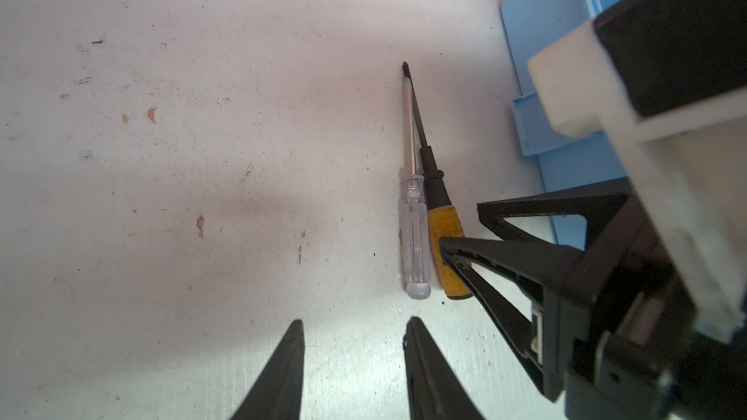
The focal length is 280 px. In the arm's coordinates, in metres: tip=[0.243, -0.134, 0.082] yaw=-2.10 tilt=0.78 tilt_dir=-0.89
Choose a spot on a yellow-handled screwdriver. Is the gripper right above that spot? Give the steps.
Yellow-handled screwdriver: pixel (442, 215)
Spot straight below the gripper: (308, 304)
Error right in the image ~ 0.083 m
Error up in the image ~ 0.048 m
Image right, in the arm's axes = (cos(yaw), sin(yaw)) = (cos(-2.10), sin(-2.10)) = (-0.505, -0.863)
Image up, in the arm's axes = (-sin(yaw), cos(yaw)) = (0.863, -0.505)
Move = error right * image right + error up * image up = 0.083 * (-0.505, -0.863) + 0.048 * (0.863, -0.505) = (0.000, -0.096) m
New position = tip + move = (0.243, -0.134) + (0.000, -0.096) = (0.243, -0.230) m
Length of the move = sqrt(0.000**2 + (-0.096)**2) = 0.096 m
Lined up (within 0.02 m)? 0.096 >= 0.02, so no
